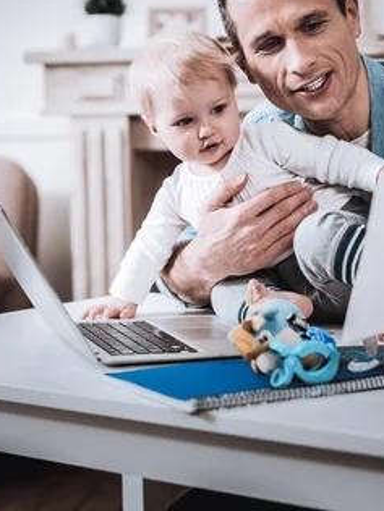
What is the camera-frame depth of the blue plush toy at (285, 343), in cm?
94.1
